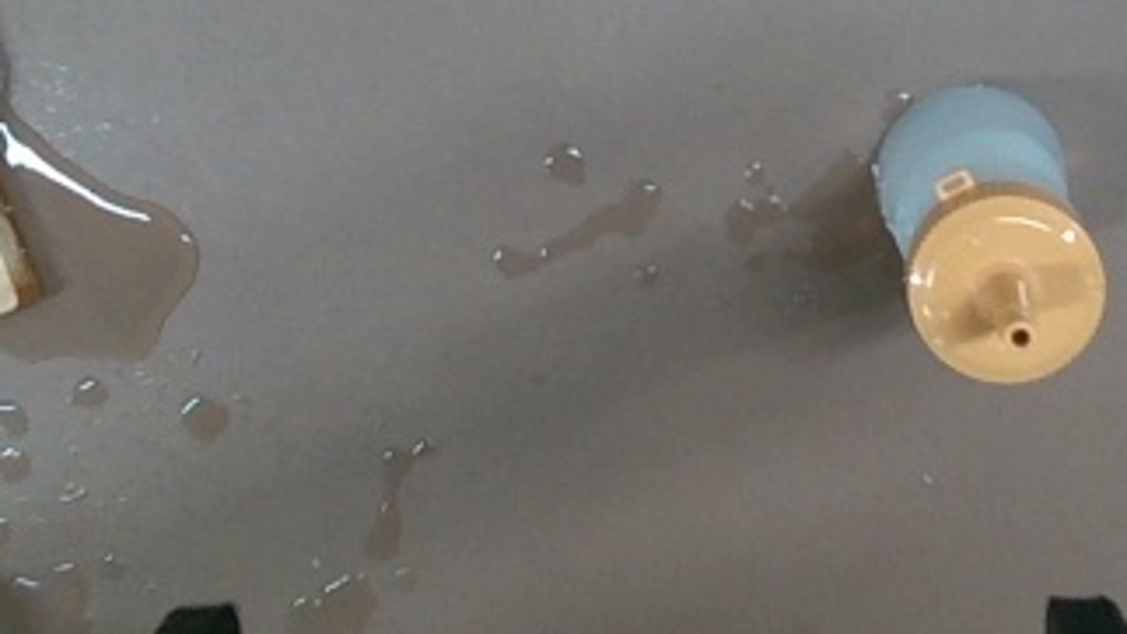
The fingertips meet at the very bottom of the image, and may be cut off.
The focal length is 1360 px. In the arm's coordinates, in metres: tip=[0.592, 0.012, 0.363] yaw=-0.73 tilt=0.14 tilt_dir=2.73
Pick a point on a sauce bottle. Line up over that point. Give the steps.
Sauce bottle: pixel (988, 222)
Spot straight below the gripper: (826, 127)
Offset right in the picture ≈ 0.053 m
Offset up in the picture ≈ -0.001 m
Picture right, in the arm's axes = (cos(yaw), sin(yaw)) = (cos(-0.73), sin(-0.73)) = (0.745, -0.667)
Picture up, in the arm's axes = (-sin(yaw), cos(yaw)) = (0.667, 0.745)
Move = offset right * picture right + offset up * picture up = 0.053 * (0.745, -0.667) + (-0.001) * (0.667, 0.745) = (0.039, -0.036) m
New position = tip + move = (0.592, 0.012) + (0.039, -0.036) = (0.631, -0.024) m
Length of the move = sqrt(0.039^2 + (-0.036)^2) = 0.053 m
Lined up to begin with (within 0.02 m)? 0.053 >= 0.02, so no
